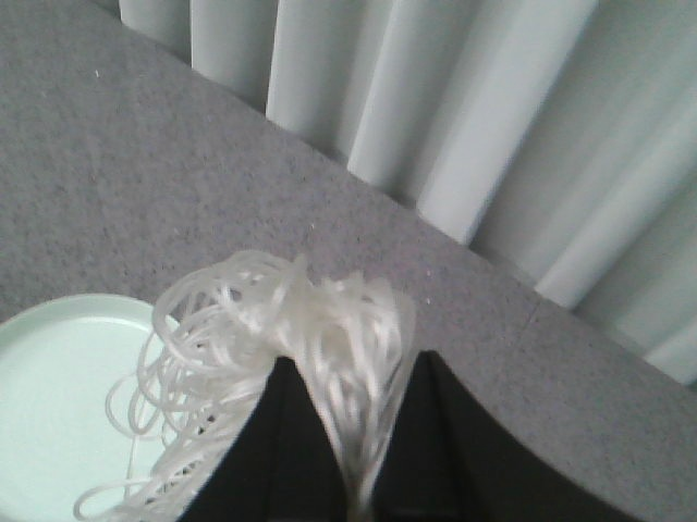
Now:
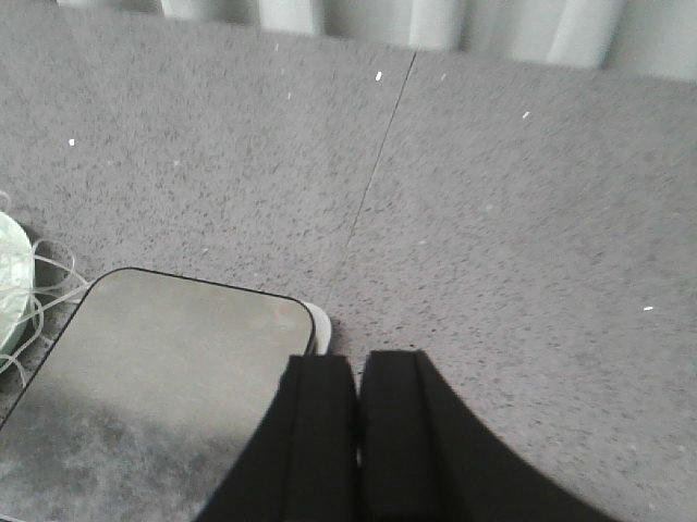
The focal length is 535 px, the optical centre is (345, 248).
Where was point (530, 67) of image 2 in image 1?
[632, 351]
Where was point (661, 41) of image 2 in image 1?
out of view
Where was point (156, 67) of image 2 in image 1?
[328, 218]
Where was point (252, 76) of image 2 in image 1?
[402, 260]
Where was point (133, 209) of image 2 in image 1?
hidden
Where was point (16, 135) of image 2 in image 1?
[207, 241]
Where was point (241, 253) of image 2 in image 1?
hidden
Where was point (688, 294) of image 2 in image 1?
out of view
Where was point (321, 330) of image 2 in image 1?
out of view
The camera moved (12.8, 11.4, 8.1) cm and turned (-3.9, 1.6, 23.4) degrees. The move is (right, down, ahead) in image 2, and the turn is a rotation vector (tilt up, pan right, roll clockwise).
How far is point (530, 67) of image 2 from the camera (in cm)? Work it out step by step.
Match in image 1: (632, 351)
Lens distortion: small
With the camera's turn undone = (632, 351) rotated by (3.9, -1.6, -23.4) degrees = (622, 197)
Shift in y = 197 - 67 = 130 px
Pixels from centre = 197 - 248 = -51 px
Depth = (focal length * move down - pixels from centre * move ahead) / shift = (535 * 11.4 - (-51) * 8.1) / 130 = (6099 - (-413.1)) / 130 = 6512.1 / 130 = 50.1 cm
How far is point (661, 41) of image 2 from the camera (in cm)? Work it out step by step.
Match in image 1: out of view, so can't triangulate
Depth by eye: about 49.0 cm
